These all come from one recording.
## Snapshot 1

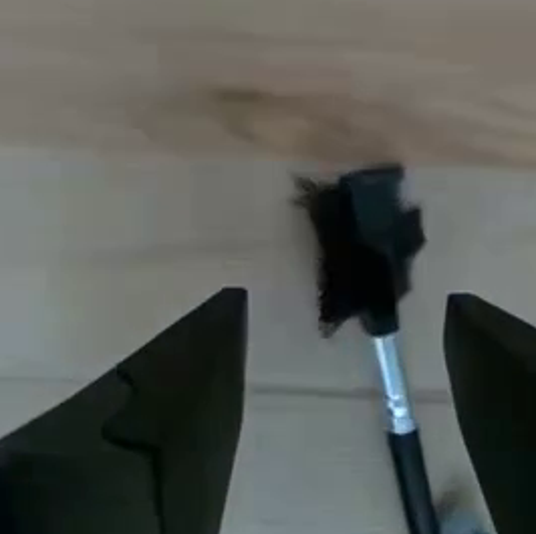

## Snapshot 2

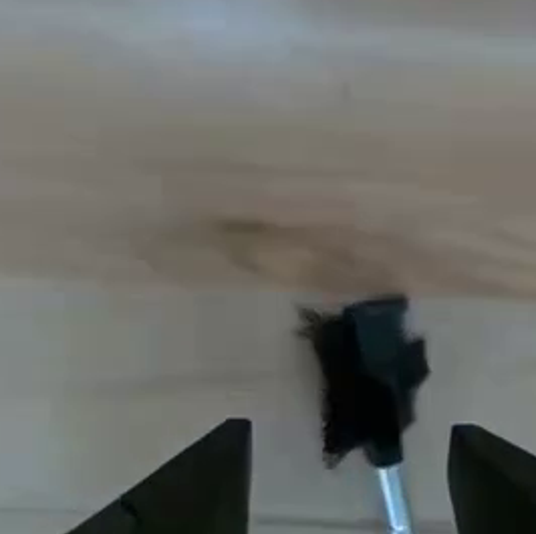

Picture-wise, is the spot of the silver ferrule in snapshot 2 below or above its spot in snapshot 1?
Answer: below
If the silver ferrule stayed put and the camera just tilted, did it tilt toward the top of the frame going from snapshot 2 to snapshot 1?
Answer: no
